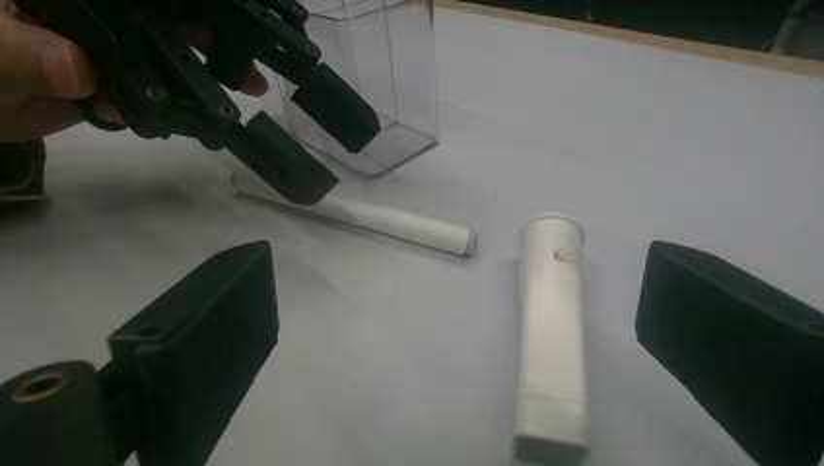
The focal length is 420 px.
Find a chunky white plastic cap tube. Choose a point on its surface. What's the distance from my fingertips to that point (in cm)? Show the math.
Where the fingertips would meet: at (445, 257), depth ≈ 11.2 cm
Chunky white plastic cap tube: at (552, 336), depth ≈ 13.2 cm
Ahead = object depth − fingertip depth = 13.2 − 11.2 = 2.0 cm
Right of the fingertips ≈ 3.5 cm
Down from the fingertips ≈ 2.6 cm
Distance = √(ahead² + right² + down²) = √(2.0² + 3.5² + 2.6²) = 4.8 cm
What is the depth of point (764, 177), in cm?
22.0
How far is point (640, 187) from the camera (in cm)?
22.1
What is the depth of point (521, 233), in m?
0.175
